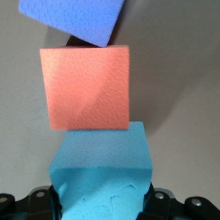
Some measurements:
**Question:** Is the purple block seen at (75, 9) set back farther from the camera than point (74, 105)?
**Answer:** No.

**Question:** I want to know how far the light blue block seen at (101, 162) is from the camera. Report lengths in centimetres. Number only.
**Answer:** 12

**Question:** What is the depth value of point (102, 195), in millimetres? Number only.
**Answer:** 129

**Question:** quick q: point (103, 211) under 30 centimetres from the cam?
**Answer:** Yes.

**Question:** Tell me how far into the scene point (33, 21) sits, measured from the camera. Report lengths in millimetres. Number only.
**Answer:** 182

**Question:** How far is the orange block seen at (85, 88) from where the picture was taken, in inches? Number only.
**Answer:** 6

